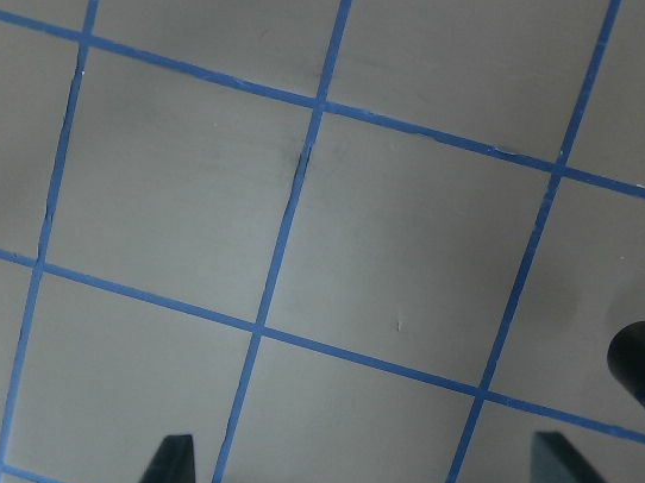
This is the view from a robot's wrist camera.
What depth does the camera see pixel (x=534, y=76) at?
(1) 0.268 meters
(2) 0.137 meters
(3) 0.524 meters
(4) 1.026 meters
(3) 0.524 meters
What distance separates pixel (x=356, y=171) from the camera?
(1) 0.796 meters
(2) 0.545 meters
(2) 0.545 meters
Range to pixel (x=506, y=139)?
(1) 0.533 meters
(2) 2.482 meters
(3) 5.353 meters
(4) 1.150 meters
(1) 0.533 meters
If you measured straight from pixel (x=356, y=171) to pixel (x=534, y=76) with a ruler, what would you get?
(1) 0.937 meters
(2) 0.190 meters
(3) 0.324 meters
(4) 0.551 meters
(2) 0.190 meters
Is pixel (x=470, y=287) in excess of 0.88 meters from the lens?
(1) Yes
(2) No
(2) No
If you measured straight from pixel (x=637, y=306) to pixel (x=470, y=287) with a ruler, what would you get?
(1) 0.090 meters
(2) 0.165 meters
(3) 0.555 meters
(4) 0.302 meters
(2) 0.165 meters
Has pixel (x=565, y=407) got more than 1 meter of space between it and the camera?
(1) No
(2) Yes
(1) No
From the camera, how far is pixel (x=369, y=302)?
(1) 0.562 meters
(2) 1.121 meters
(1) 0.562 meters
